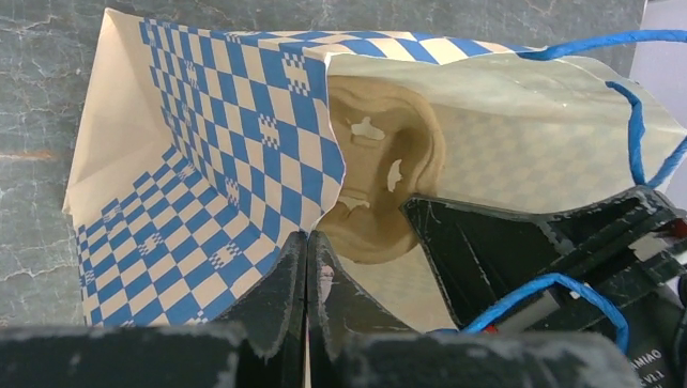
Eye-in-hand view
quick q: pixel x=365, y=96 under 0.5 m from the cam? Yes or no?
Yes
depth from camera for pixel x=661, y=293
About 0.175 m
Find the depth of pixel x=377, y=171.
About 0.271 m
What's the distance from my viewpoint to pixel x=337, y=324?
About 0.080 m
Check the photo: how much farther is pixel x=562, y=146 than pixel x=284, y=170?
About 0.069 m
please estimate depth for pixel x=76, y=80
About 0.320 m
